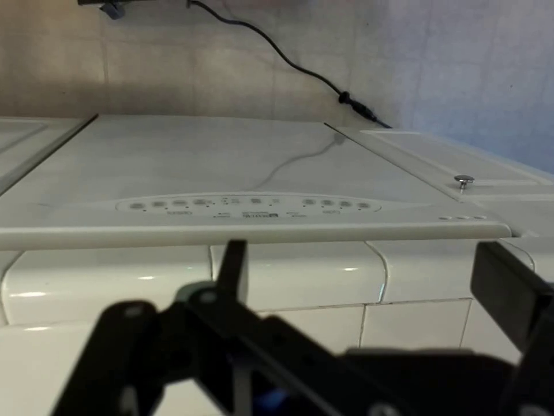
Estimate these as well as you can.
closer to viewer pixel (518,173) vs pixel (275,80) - Pixel (518,173)
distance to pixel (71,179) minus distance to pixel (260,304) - 0.179 m
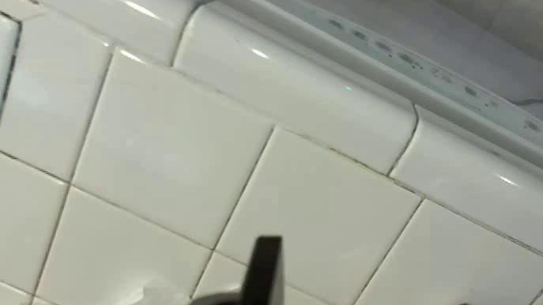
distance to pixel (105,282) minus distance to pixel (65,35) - 0.073 m
